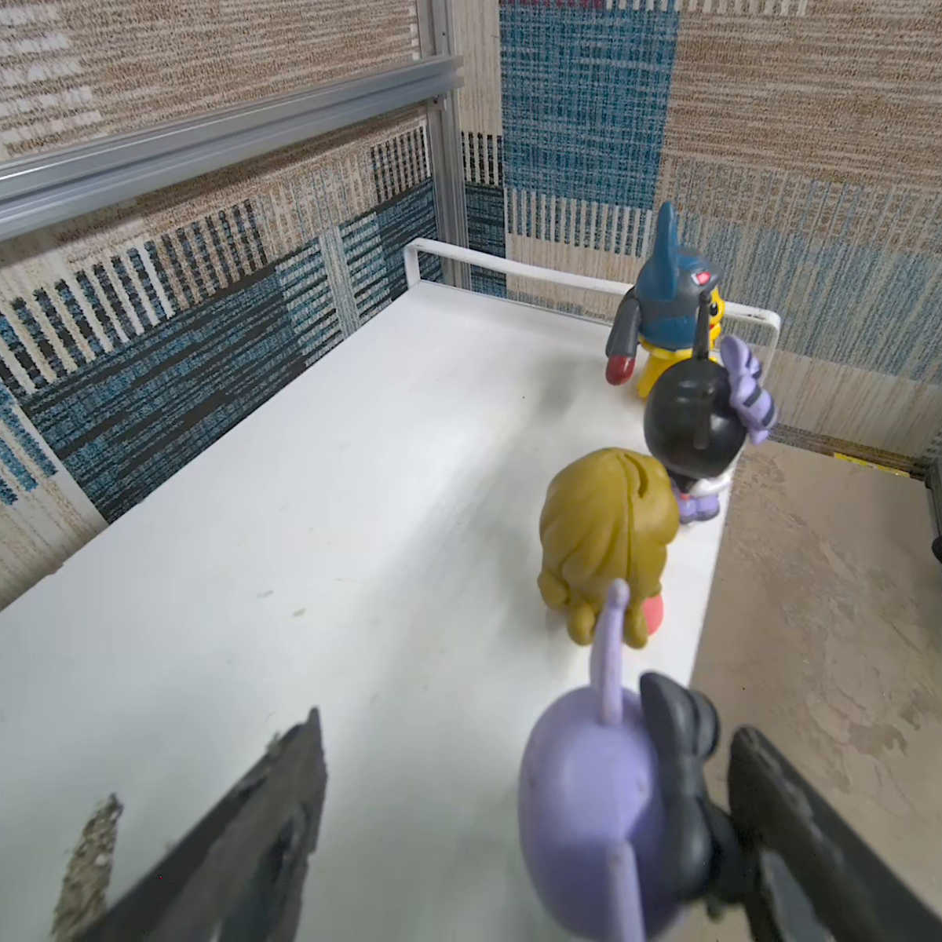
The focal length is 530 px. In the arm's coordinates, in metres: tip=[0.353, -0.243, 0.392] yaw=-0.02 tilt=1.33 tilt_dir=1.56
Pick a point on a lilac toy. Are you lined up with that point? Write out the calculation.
Lilac toy: at (588, 823)
Where the gripper would land, going straight down: (523, 760)
Gap right in the picture ≈ 0.009 m
Gap up in the picture ≈ -0.012 m
Picture right, in the arm's axes = (cos(yaw), sin(yaw)) = (cos(-0.02), sin(-0.02)) = (1.000, -0.020)
Picture up, in the arm's axes = (-sin(yaw), cos(yaw)) = (0.020, 1.000)
Move = gap right × picture right + gap up × picture up = 0.009 × (1.000, -0.020) + (-0.012) × (0.020, 1.000) = (0.009, -0.012) m
Target = tip + move = (0.353, -0.243) + (0.009, -0.012) = (0.362, -0.255) m
Length of the move = √(0.009² + (-0.012)²) = 0.015 m
Lined up (within 0.02 m)? 0.015 < 0.02, so yes
